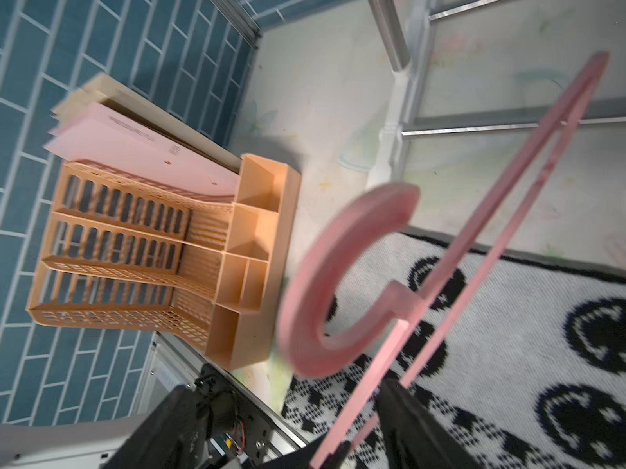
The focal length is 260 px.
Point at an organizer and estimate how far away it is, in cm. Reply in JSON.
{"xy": [157, 259], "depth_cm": 60.6}
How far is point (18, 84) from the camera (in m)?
0.41
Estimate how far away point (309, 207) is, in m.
0.47
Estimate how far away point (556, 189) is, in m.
0.29
